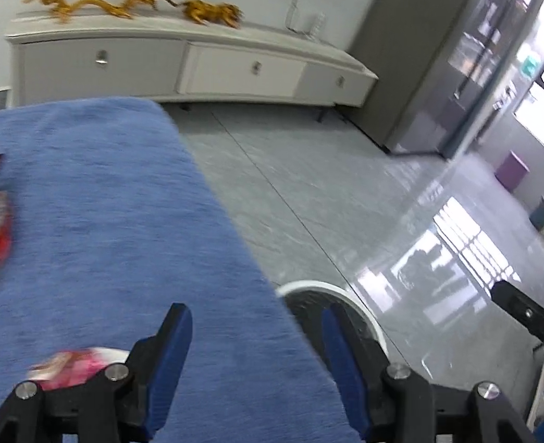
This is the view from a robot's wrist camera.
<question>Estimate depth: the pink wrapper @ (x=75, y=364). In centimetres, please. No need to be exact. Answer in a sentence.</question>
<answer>I'd estimate 14 centimeters.</answer>
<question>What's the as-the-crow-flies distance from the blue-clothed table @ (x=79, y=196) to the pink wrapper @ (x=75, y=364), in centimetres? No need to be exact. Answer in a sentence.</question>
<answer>I'd say 17 centimeters.</answer>
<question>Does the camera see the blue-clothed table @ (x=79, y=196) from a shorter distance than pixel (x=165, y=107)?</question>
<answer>Yes</answer>
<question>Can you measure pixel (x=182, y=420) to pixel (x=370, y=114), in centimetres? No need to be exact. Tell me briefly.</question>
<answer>195 centimeters</answer>
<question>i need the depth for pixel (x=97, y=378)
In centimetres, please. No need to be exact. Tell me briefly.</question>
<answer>Maybe 7 centimeters.</answer>
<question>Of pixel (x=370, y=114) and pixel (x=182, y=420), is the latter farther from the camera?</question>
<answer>No</answer>
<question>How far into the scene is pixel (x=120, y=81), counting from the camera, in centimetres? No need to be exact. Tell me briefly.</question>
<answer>94 centimeters from the camera.</answer>
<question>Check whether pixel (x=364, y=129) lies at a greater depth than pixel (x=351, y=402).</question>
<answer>Yes</answer>
